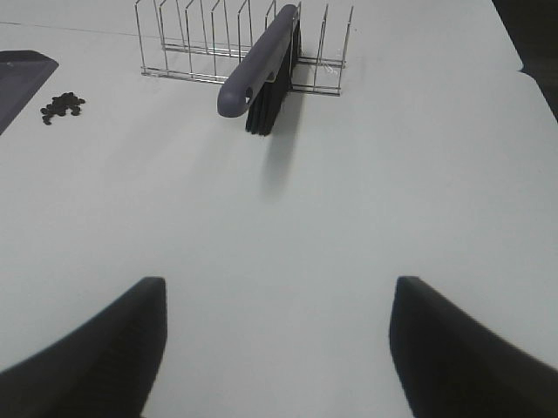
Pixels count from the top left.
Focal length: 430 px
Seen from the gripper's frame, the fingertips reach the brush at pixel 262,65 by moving 0 inches to the left, 1 inch up and 15 inches forward.
